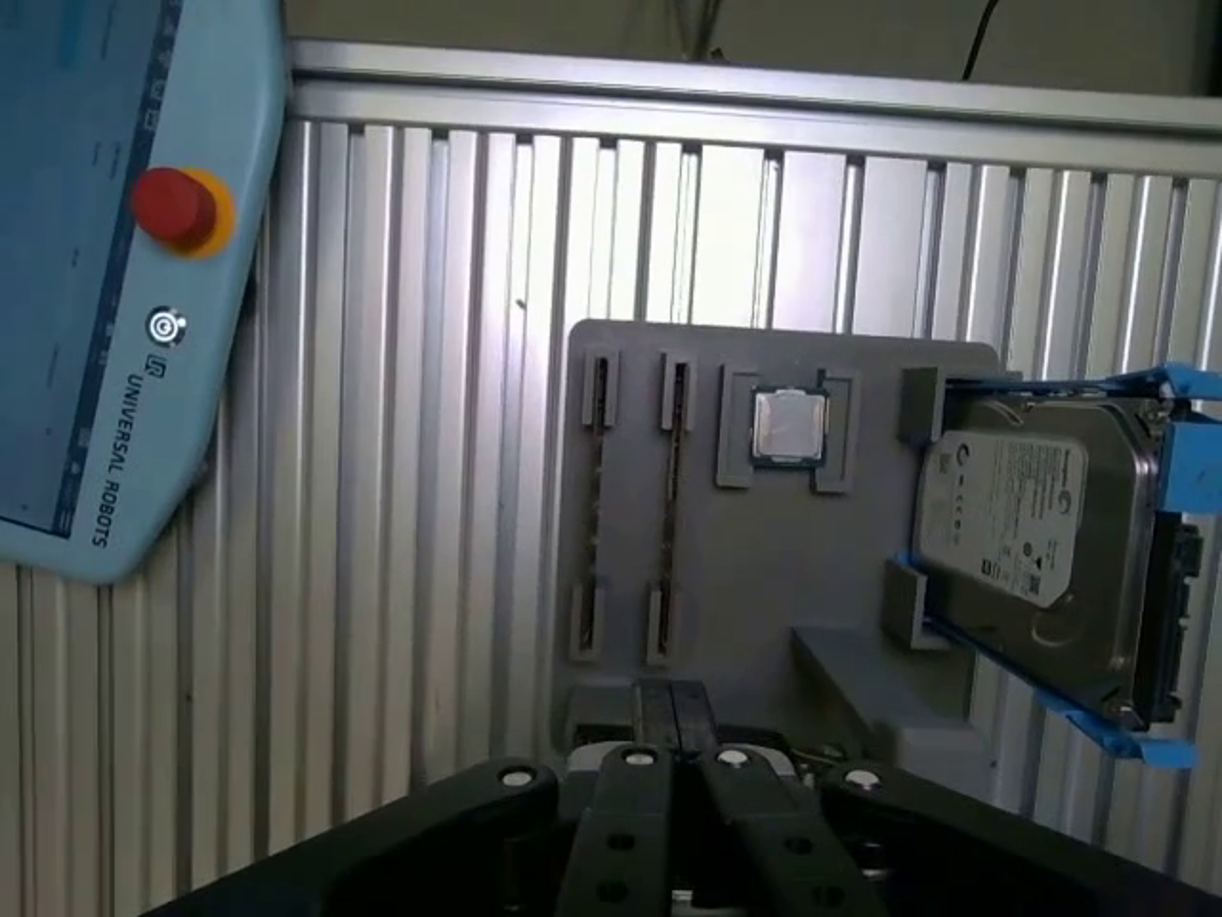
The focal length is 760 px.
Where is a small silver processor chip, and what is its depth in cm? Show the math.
Pixel: (783, 426)
Edges: (787, 464), (791, 388)
Size in the image = √((791 − 787)² + (464 − 388)²) = 76 px
Actual size ≈ 3.6 cm
Depth = focal length × actual size / size in the image = 760 × 3.6 / 76 = 36.0 cm
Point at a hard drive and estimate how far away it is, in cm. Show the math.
Pixel: (1041, 545)
Edges: (1047, 686), (1067, 398)
Size in the image = √((1067 − 1047)² + (686 − 398)²) = 289 px
Actual size ≈ 9.9 cm
Depth = focal length × actual size / size in the image = 760 × 9.9 / 289 = 26.0 cm
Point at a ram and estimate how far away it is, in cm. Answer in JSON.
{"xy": [667, 505], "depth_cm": 36.3}
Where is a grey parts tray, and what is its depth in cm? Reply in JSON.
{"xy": [764, 575], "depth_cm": 36.9}
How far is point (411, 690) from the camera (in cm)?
37.8
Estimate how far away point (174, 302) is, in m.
0.322
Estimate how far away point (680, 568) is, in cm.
36.9
